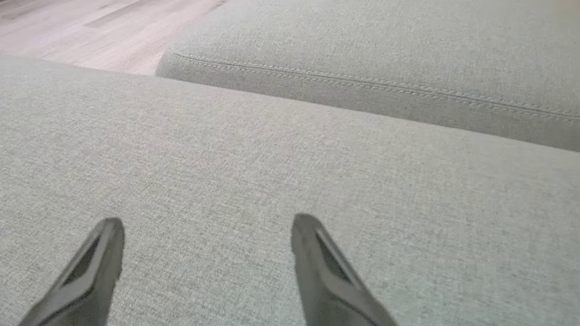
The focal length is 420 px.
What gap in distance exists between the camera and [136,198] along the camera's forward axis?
21.0cm

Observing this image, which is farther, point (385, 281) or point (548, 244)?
point (548, 244)

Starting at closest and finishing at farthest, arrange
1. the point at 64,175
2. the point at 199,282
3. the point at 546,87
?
the point at 199,282 < the point at 64,175 < the point at 546,87

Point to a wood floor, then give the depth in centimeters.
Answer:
[100, 2], 205.1 centimeters

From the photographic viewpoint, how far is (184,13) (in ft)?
6.19

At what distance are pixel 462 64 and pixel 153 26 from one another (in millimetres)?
1537

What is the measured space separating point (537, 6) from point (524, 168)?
1.510 feet

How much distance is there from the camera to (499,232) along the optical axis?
0.698 feet

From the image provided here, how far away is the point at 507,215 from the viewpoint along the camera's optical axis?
0.23m

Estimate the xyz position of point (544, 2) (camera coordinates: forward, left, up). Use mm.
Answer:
(666, -347, 221)

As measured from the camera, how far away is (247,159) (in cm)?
25.1

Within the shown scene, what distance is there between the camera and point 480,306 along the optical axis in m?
0.17

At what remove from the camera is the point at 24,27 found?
5.609 feet

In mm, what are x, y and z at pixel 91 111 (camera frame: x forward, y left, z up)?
(299, 151, 40)

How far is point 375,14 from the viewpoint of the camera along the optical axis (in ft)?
1.86

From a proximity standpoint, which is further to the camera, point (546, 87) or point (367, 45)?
point (367, 45)

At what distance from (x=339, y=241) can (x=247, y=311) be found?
57mm

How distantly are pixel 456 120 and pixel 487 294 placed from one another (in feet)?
1.02
